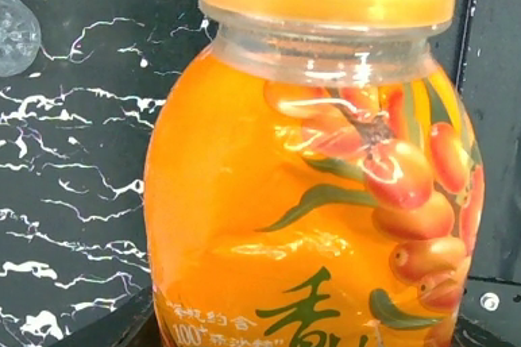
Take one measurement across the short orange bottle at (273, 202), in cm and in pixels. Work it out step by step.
Real span ≈ 5.9 cm
Edge pixels: (145, 202), (482, 202)
Span in the image = 482 − 145 = 337 px
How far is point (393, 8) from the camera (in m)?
0.07
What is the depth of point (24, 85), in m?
0.43
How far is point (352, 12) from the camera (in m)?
0.07
